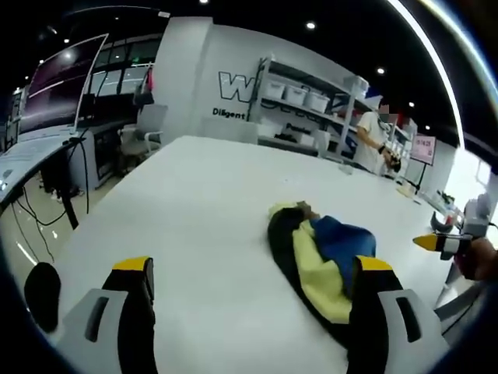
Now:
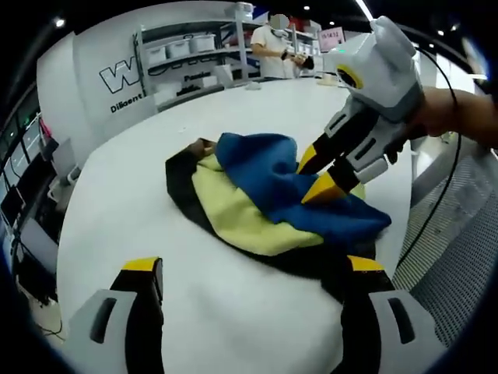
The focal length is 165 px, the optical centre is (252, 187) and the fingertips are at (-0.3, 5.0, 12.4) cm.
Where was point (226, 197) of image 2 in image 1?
[319, 262]
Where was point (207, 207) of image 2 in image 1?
[302, 262]
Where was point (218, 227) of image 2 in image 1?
[305, 281]
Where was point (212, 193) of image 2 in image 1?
[310, 253]
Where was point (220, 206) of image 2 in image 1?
[314, 266]
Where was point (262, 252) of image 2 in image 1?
[328, 317]
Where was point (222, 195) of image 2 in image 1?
[317, 259]
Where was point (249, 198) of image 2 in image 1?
[339, 271]
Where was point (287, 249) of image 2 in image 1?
[345, 323]
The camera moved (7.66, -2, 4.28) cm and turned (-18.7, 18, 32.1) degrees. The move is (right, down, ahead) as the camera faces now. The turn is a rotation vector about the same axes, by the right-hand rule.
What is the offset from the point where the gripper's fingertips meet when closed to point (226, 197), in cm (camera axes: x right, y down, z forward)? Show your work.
Same point in image 1: (319, 262)
Lens distortion: too large to triangulate
Depth ~ 18.8 cm
Right of the camera = (x - centre x) * depth / focal length = (226 - 252) * 18.8 / 165 = -3.0 cm
Down from the camera = (y - centre y) * depth / focal length = (197 - 187) * 18.8 / 165 = 1.1 cm
Offset = (right, down, depth) - fingertips = (-3.0, 1.1, 18.8) - (-0.3, 5.0, 12.4) = (-2.7, -3.9, 6.4) cm
Between the fingers? no
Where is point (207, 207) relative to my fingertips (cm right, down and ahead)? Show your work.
Same point in image 1: (302, 262)
Lens distortion: too large to triangulate
Depth ~ 18.4 cm
Right of the camera ~ -5.2 cm
Down from the camera ~ 2.4 cm
Offset = (right, down, depth) - fingertips = (-5.2, 2.4, 18.4) - (-0.3, 5.0, 12.4) = (-4.9, -2.6, 6.0) cm
Between the fingers? no
